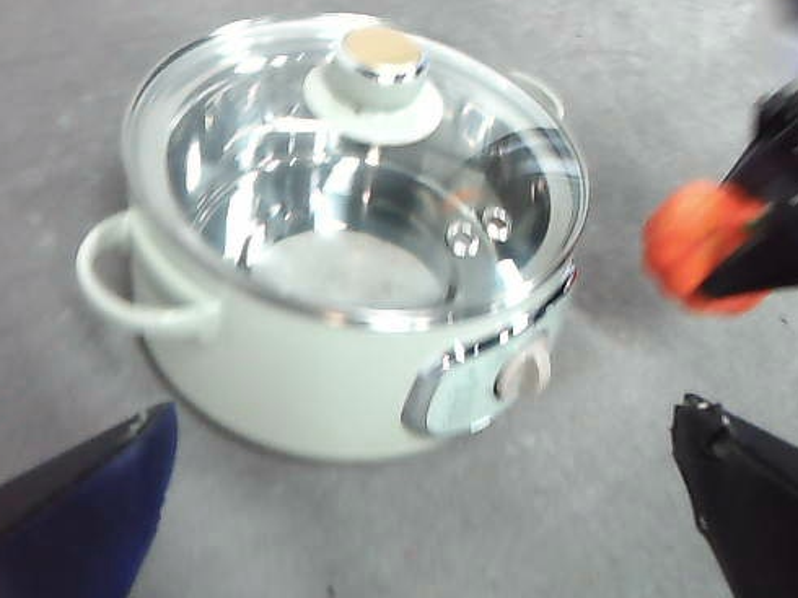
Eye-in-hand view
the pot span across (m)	0.22
